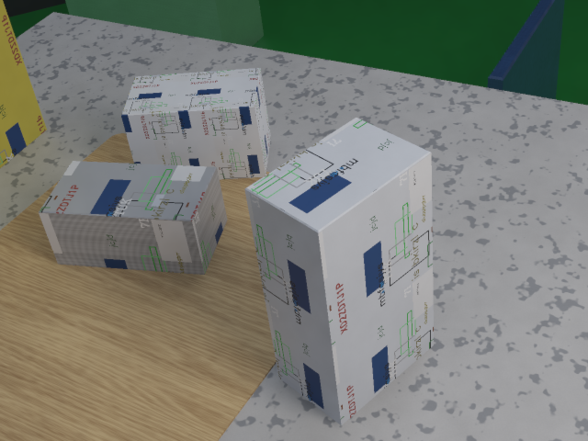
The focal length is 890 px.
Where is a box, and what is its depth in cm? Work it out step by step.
Location: (135, 216)
Edges: (38, 213), (226, 221)
Size in pixels = sqrt((226 - 38)^2 + (221 - 213)^2) = 188 px
Physical size ≈ 15.1 cm
Distance = focal length * physical size / size in pixels = 890 * 15.1 / 188 = 71.5 cm
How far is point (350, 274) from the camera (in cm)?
51.8
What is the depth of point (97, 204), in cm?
70.2
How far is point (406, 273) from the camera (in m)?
0.562
